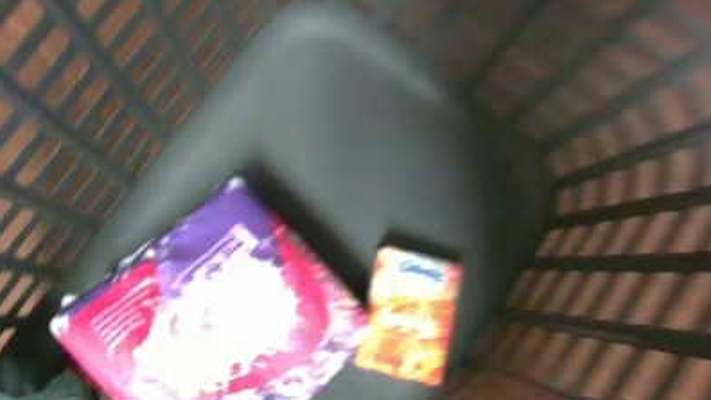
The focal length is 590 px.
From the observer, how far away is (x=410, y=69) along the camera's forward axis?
0.39 metres

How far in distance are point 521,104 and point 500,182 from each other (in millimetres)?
51

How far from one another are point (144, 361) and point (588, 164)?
271mm

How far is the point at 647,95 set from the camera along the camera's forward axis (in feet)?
0.96

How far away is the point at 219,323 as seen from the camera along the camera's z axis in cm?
29.8

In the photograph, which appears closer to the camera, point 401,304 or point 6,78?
point 6,78

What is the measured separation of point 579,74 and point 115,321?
268mm

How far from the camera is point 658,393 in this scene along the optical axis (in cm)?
21.5

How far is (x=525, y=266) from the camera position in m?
0.38

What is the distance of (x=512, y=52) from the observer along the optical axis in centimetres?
33.2

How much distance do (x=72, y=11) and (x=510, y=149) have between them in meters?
0.28

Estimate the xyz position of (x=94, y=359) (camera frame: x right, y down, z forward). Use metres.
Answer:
(-0.135, 0.082, 0.282)

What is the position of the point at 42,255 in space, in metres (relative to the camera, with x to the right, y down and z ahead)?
(-0.175, 0.031, 0.306)

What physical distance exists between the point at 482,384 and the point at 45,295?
263mm

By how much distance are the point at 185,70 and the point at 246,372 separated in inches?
6.70

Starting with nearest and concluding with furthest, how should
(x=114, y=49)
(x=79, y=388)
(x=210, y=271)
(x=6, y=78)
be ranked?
(x=6, y=78) < (x=114, y=49) < (x=210, y=271) < (x=79, y=388)

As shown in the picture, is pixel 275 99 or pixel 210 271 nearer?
pixel 210 271

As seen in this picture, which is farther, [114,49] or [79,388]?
[79,388]

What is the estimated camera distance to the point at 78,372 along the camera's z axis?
1.093ft

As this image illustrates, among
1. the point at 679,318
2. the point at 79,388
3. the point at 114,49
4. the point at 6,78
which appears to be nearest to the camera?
the point at 6,78

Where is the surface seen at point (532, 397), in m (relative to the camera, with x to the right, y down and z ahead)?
(0.081, 0.092, 0.276)

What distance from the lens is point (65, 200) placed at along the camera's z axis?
11.56 inches

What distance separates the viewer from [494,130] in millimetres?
393
